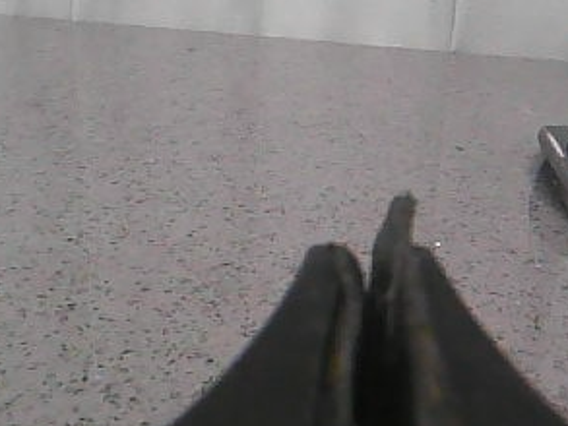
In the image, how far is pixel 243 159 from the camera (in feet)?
1.686

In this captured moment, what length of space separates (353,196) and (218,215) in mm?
71

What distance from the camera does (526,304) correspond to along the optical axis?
0.375 m

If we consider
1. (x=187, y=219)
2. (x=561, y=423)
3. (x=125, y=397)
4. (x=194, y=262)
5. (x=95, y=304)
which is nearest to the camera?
(x=561, y=423)

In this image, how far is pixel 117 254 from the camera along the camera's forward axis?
1.323 feet

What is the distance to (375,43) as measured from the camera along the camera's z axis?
78.6 cm

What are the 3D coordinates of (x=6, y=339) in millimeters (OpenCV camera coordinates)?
(-92, 41, 340)

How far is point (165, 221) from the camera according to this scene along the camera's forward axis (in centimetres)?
43.5

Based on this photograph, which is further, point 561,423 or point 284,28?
point 284,28

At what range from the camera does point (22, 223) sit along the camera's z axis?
0.428 metres

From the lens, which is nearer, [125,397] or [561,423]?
[561,423]

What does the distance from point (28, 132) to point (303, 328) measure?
464 mm

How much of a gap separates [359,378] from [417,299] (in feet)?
0.037

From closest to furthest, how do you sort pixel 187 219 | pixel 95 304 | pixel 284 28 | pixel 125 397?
1. pixel 125 397
2. pixel 95 304
3. pixel 187 219
4. pixel 284 28

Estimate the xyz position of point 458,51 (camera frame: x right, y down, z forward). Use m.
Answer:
(0.146, -0.135, 0.781)

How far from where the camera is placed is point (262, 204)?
0.456m

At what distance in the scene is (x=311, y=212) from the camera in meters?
0.451

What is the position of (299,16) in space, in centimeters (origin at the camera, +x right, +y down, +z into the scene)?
(1.2, -16.3, 78.2)

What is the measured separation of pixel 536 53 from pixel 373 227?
405mm

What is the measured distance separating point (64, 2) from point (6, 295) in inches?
18.81

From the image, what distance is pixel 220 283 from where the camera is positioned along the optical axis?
38.1cm

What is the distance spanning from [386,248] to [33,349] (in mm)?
236

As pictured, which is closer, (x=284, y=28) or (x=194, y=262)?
(x=194, y=262)
